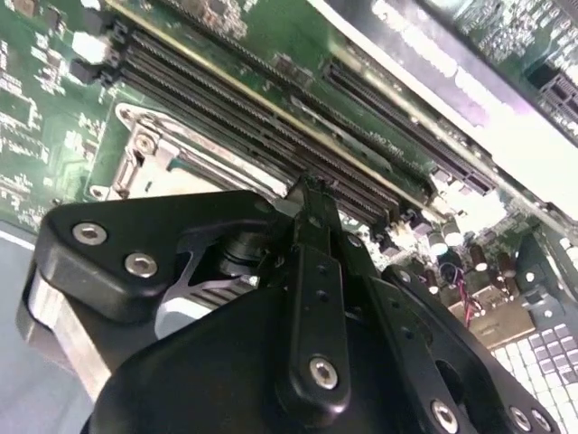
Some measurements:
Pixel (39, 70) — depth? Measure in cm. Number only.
14.7
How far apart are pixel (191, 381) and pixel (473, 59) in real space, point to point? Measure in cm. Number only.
7.4
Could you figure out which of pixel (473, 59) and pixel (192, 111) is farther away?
pixel (192, 111)
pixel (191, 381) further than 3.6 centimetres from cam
Yes
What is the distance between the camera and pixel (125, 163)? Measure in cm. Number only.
16.8
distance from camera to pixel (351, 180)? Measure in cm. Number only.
16.3
